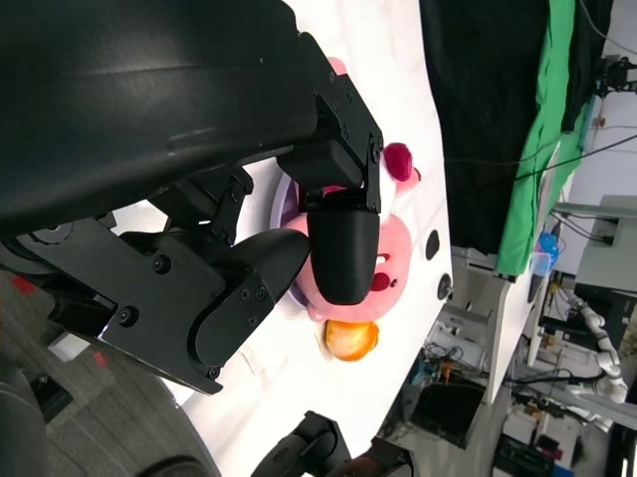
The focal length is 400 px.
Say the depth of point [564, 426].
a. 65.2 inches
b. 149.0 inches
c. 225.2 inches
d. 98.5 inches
c
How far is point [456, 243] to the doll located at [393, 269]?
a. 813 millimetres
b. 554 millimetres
a
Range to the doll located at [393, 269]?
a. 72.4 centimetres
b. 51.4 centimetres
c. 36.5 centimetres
c
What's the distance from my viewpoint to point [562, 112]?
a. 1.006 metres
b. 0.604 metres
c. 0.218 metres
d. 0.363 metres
a
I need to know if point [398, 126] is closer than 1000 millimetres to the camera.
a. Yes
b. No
a
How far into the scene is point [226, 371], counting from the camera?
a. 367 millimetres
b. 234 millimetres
a
